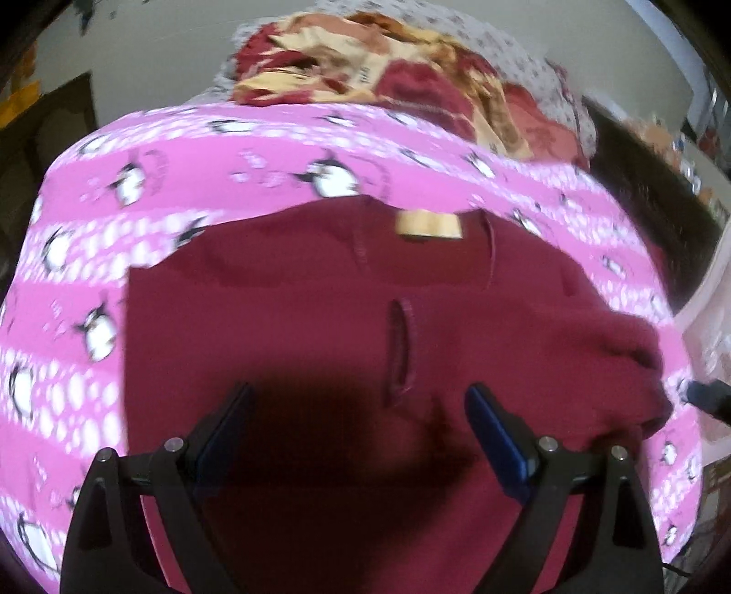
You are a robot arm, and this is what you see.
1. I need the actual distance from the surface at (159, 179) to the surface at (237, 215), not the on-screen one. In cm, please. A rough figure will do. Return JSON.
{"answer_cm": 9}
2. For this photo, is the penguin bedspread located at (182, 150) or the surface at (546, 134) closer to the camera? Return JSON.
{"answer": "penguin bedspread located at (182, 150)"}
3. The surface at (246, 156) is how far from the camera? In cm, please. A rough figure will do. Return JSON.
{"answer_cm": 19}
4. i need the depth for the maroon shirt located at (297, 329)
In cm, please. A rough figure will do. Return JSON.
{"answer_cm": 16}
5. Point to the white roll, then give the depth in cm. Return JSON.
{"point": null, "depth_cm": null}
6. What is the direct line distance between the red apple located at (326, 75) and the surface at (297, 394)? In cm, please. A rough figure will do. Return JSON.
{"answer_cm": null}
